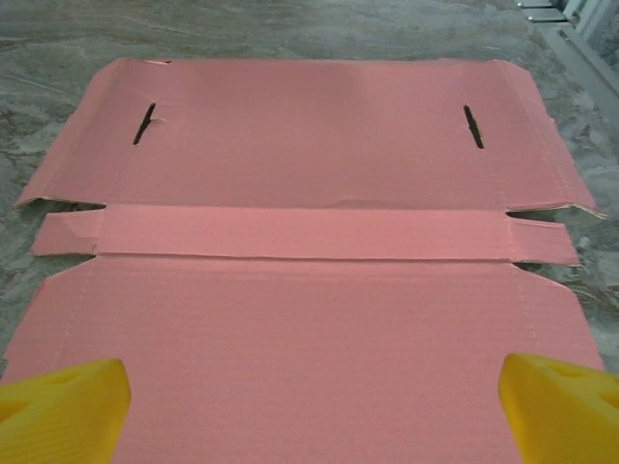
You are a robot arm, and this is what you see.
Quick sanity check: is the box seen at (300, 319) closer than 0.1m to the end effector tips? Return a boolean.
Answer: true
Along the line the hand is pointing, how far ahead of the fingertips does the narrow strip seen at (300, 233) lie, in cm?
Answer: 10.2cm
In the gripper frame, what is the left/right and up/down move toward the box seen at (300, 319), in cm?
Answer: left: 0.5cm / down: 3.1cm
